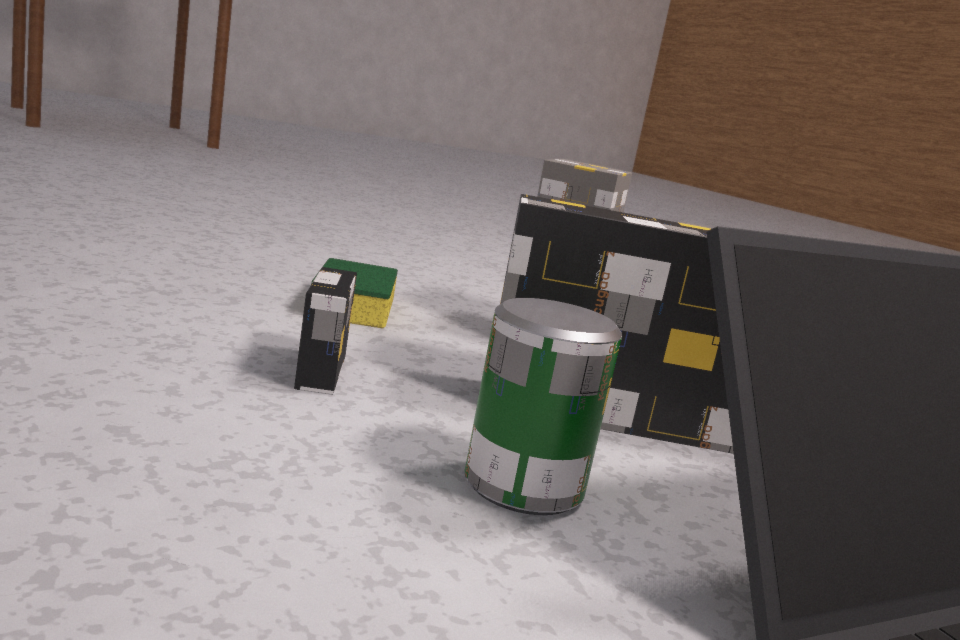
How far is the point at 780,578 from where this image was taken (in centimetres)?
36.7

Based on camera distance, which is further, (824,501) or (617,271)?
(617,271)

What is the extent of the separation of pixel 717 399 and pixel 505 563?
25.8cm

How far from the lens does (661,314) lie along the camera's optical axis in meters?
0.582

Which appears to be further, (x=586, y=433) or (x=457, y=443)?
(x=457, y=443)

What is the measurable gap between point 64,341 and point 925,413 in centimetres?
56.3

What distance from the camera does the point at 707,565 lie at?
440 mm

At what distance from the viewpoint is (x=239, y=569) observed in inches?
14.27

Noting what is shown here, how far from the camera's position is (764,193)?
145.35 inches

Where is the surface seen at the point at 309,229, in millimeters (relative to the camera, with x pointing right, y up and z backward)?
(-245, 130, -1165)

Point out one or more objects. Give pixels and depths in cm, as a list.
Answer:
- can (541, 405): 43.8 cm

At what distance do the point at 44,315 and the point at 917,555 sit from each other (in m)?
0.616

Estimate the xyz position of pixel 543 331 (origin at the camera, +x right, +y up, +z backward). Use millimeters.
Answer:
(34, -6, -431)

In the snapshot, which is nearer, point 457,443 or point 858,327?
point 858,327

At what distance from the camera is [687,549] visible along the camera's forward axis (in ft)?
1.486

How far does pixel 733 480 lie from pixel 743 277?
8.43 inches

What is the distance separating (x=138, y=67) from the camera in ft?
9.605

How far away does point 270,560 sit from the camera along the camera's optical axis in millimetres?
373
